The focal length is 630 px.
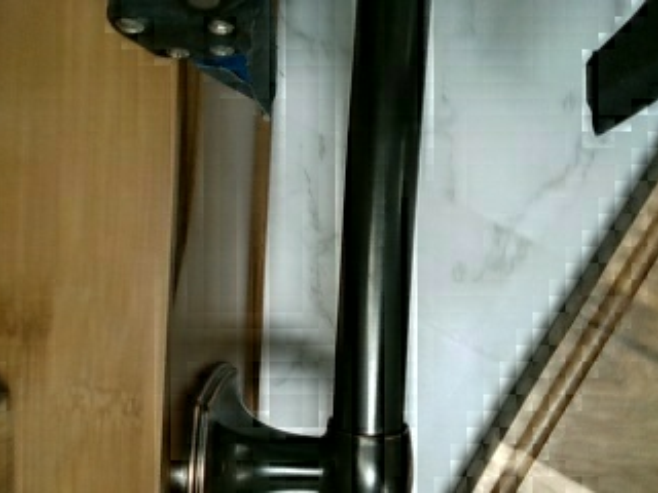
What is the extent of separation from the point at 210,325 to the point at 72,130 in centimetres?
7.0

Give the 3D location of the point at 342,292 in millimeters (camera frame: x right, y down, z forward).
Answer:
(4, 14, 186)

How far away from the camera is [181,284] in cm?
15.1

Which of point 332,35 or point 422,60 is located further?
point 332,35

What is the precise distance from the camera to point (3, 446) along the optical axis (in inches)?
5.53

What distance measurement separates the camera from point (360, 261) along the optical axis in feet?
0.594

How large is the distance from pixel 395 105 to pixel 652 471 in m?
0.174

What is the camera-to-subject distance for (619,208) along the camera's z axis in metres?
0.252

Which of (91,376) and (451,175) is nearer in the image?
(91,376)

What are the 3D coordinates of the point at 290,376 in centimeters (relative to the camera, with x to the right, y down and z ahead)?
(-1.6, 5.4, 26.3)

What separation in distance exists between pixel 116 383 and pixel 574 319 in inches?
6.78

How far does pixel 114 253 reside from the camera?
140 millimetres

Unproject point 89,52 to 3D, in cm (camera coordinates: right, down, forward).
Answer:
(-5.3, -4.3, 13.8)

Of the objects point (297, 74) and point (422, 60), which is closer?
point (422, 60)

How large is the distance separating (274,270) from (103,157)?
12.9 cm

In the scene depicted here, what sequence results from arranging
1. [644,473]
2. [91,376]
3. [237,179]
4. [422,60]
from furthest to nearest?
[644,473], [237,179], [422,60], [91,376]

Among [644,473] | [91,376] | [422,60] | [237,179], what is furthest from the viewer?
[644,473]

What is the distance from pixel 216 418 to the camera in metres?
0.178

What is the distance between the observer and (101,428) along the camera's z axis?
143 mm

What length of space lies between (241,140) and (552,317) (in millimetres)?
141

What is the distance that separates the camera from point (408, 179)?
181 mm

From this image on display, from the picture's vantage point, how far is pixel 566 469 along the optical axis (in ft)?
0.808

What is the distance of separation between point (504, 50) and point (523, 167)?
0.154 feet
